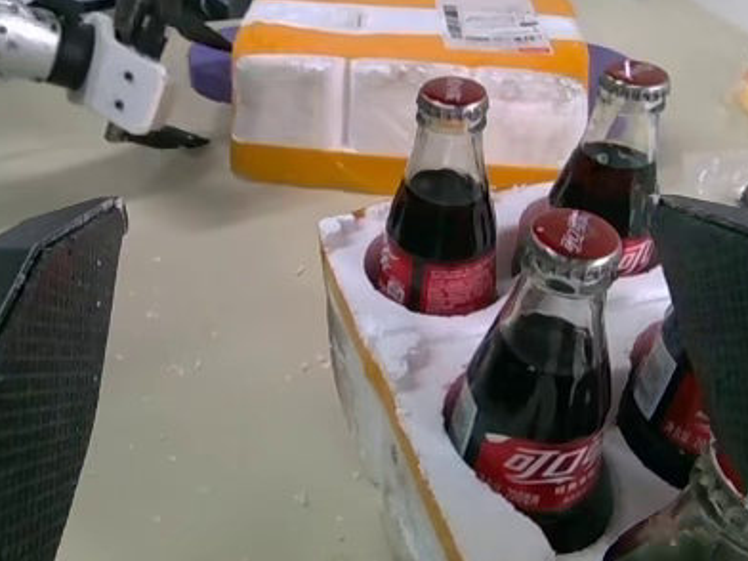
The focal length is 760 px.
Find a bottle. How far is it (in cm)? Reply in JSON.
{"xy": [525, 409], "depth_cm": 24.3}
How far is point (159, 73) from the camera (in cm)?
49.3
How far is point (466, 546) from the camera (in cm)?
23.0
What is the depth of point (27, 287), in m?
0.071
